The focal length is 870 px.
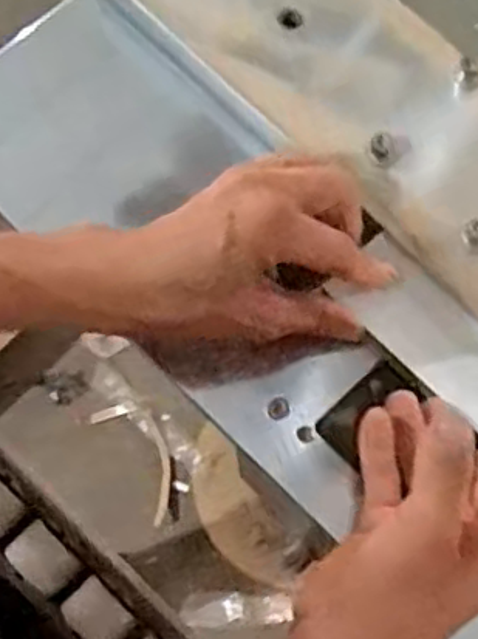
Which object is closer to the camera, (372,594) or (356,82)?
(372,594)

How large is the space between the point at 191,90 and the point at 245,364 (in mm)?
204

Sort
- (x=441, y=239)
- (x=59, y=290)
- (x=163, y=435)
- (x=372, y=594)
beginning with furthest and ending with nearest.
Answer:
(x=163, y=435), (x=441, y=239), (x=59, y=290), (x=372, y=594)

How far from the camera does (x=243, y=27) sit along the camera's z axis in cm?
51.5

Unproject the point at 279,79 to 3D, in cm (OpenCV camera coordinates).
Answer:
(2.3, -13.2, 50.6)

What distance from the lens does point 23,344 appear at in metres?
1.411

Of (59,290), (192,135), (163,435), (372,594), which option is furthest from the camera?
(163,435)

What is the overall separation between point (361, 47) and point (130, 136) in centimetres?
16.9

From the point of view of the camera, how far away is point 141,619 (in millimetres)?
431

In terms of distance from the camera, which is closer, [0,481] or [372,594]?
[372,594]

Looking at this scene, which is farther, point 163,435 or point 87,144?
point 163,435

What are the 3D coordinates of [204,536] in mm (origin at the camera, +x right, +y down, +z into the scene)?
(-52, 330, 1306)

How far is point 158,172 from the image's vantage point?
60.8cm

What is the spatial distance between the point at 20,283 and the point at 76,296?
25mm

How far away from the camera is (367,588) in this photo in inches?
12.81

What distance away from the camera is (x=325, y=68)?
1.671 feet

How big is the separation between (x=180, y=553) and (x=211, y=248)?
3.206 feet

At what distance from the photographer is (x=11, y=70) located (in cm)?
56.7

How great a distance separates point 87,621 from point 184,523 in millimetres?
902

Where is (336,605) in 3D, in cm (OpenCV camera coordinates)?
(3.8, 11.3, 33.1)

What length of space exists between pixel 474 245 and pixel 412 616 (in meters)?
0.212

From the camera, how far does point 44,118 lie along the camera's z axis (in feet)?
1.930

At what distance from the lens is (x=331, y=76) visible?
0.506 m
